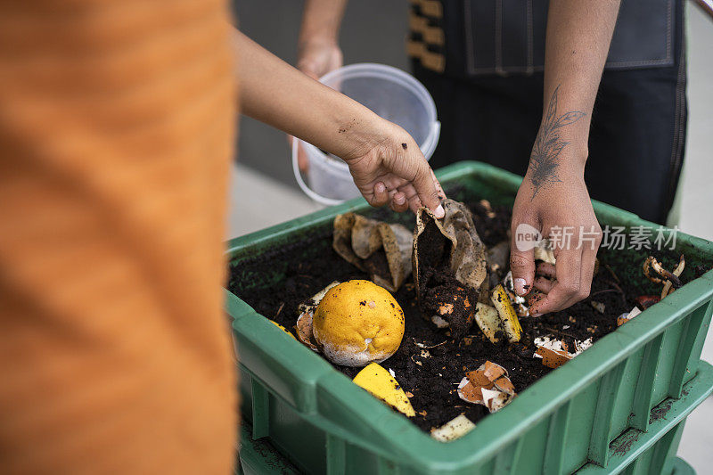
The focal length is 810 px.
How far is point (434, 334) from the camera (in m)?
0.687
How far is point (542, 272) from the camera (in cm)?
72.5
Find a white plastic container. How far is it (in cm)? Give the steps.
Location: (387, 105)
Edges: (303, 191), (413, 78)
Apparent size = sqrt((413 - 303)^2 + (191 - 78)^2) = 158 px
True size ≈ 18.0 cm
Depth = focal length * true size / apparent size = 810 * 18.0 / 158 = 92.3 cm
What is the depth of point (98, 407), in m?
0.403
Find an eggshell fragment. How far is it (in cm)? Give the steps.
Location: (487, 387)
Edges: (458, 385), (514, 389)
Apparent size = sqrt((514 - 458)^2 + (389 - 385)^2) = 56 px
True size ≈ 4.2 cm
Depth = focal length * true size / apparent size = 810 * 4.2 / 56 = 60.8 cm
